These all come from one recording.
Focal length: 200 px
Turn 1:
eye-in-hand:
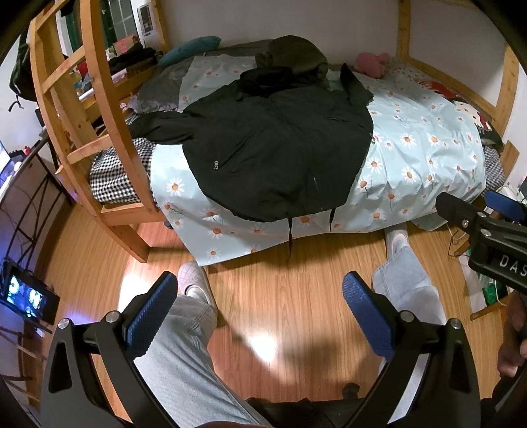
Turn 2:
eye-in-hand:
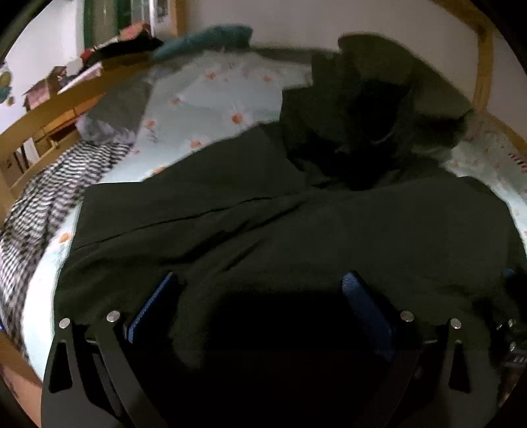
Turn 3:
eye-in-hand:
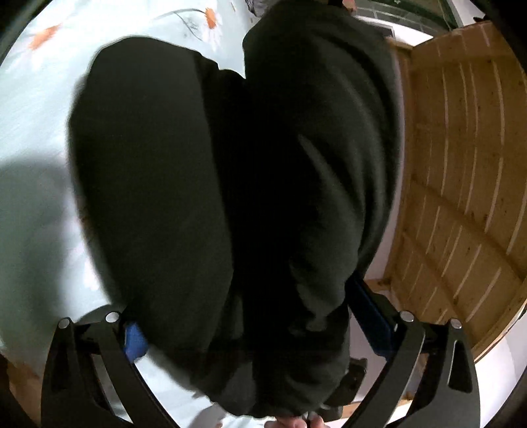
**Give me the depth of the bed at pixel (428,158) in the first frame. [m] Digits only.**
0.58

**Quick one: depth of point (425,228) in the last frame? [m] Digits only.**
1.02

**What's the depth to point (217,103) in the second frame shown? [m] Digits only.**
0.37

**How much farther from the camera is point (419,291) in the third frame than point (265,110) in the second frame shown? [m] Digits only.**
0.68

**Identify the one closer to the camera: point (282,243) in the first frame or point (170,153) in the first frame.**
point (170,153) in the first frame

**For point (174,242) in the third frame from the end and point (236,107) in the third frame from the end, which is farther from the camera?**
point (174,242) in the third frame from the end

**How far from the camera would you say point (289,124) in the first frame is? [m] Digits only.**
0.59

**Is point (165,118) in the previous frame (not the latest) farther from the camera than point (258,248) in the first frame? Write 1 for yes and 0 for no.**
0

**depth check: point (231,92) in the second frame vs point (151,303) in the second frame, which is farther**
point (231,92) in the second frame

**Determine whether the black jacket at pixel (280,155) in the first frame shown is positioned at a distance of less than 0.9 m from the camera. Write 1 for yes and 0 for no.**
1

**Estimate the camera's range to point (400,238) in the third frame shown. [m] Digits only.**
1.35

